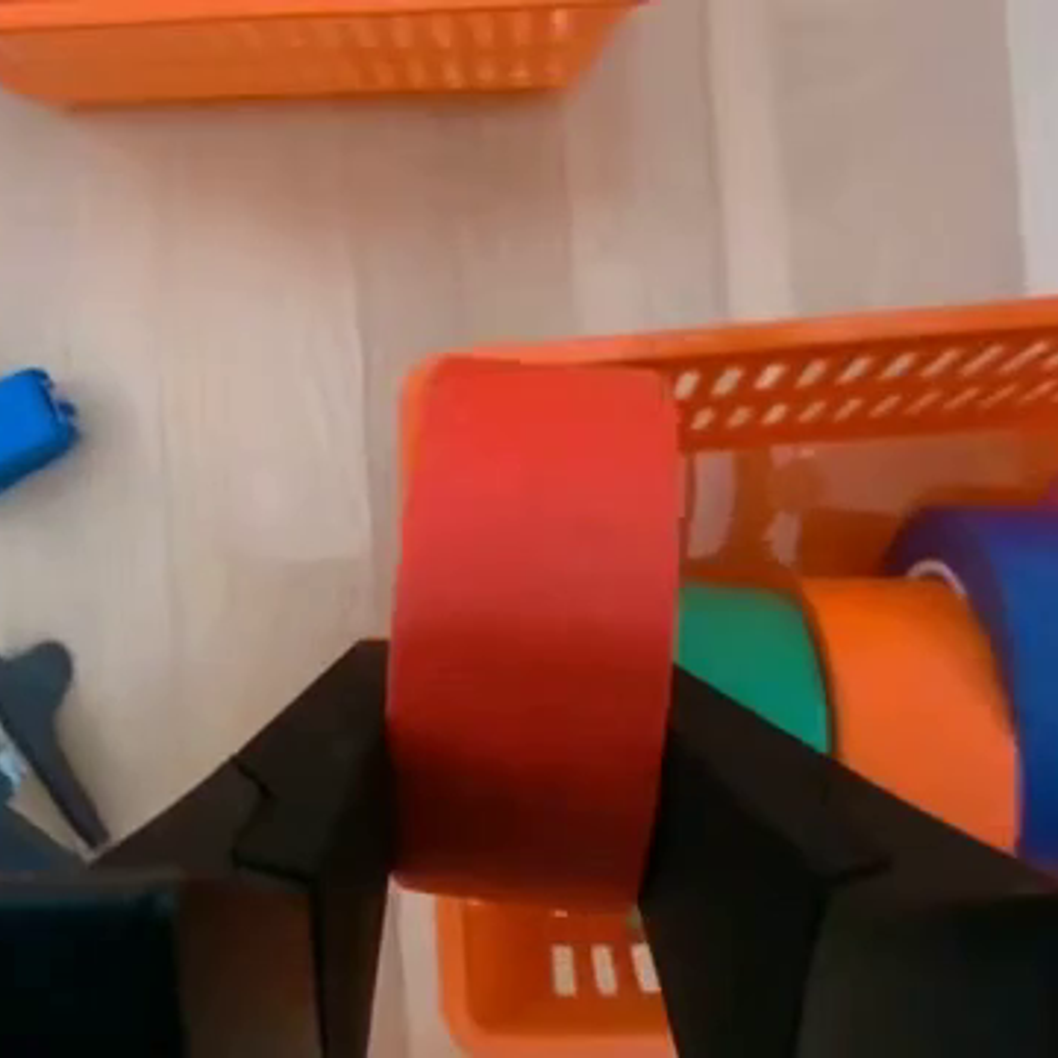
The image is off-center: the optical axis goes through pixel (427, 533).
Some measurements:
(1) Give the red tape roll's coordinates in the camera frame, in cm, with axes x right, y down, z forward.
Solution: [0.9, 0.7, 8.1]
